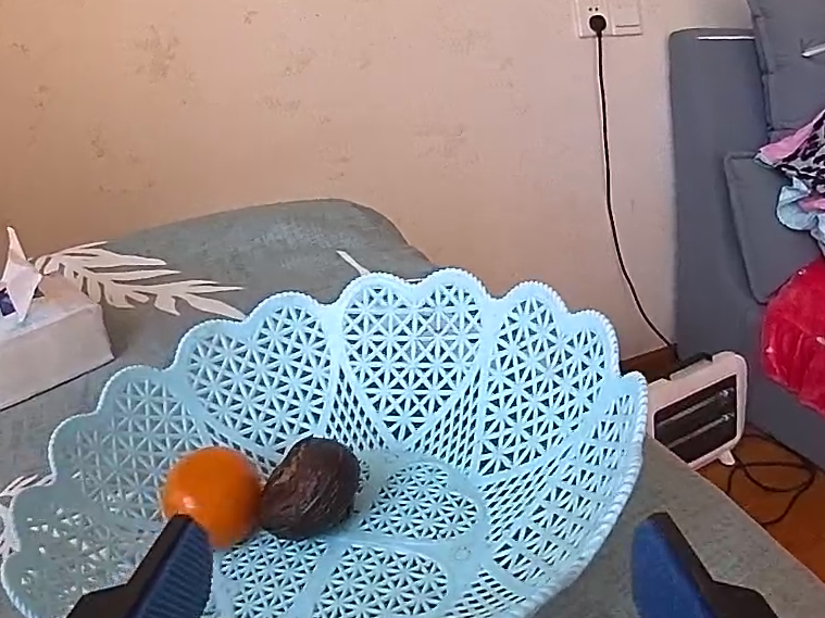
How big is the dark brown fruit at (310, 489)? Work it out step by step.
Actual size: about 3.7 cm
Endpoints: (294, 539), (327, 440)
Apparent size = sqrt((327 - 294)^2 + (539 - 440)^2) = 104 px
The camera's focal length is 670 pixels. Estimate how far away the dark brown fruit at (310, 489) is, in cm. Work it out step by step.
Distance from the camera = focal length * actual size / apparent size = 670 * 3.7 / 104 = 23.8 cm
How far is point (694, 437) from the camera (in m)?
1.286
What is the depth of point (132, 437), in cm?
26.3
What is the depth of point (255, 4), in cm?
108.0
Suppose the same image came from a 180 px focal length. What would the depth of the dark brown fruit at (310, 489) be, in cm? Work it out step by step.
Distance from the camera = focal length * actual size / apparent size = 180 * 3.7 / 104 = 6.4 cm
